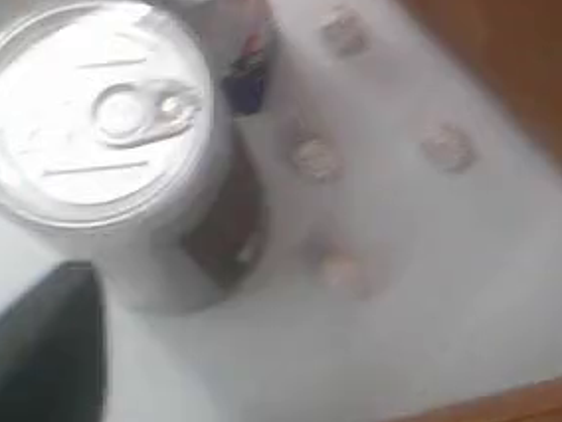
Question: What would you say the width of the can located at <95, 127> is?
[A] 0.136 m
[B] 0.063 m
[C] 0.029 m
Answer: B

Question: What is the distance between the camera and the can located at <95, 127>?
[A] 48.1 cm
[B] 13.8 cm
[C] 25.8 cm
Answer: C

